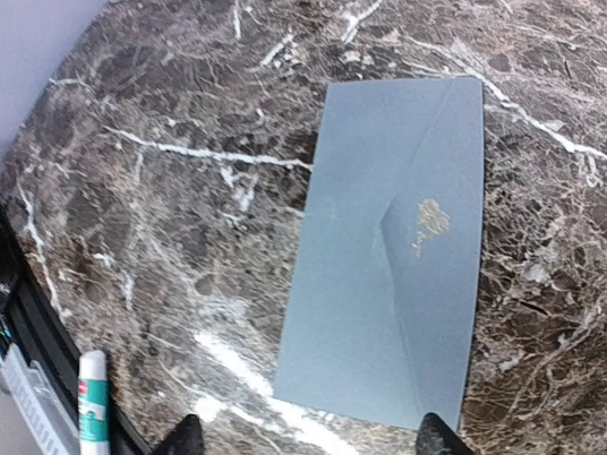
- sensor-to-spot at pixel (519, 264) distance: 7.5 in
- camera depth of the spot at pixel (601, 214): 7.0 in
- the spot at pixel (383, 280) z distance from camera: 8.4 in
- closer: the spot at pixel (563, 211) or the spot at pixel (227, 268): the spot at pixel (563, 211)
